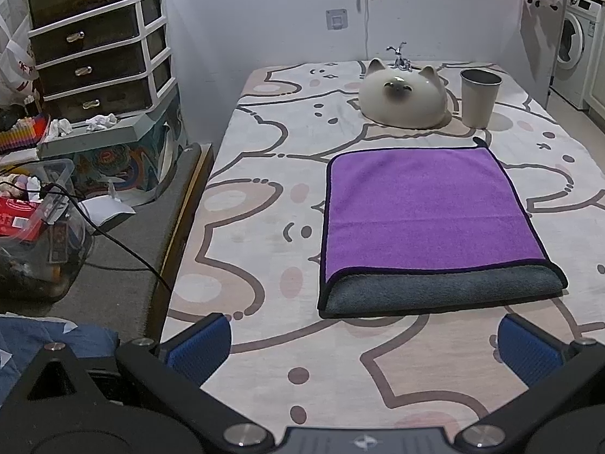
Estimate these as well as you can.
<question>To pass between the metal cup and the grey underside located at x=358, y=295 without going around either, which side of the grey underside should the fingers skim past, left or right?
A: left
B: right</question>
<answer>B: right</answer>
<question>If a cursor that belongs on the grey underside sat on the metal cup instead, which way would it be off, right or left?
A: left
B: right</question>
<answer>B: right</answer>
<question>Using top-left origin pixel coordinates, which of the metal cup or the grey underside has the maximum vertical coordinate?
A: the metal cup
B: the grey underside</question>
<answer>B: the grey underside</answer>
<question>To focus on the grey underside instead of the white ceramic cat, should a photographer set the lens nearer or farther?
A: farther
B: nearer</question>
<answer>B: nearer</answer>
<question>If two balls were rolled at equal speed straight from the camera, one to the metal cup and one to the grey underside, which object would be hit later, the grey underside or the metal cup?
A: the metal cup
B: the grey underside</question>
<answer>A: the metal cup</answer>
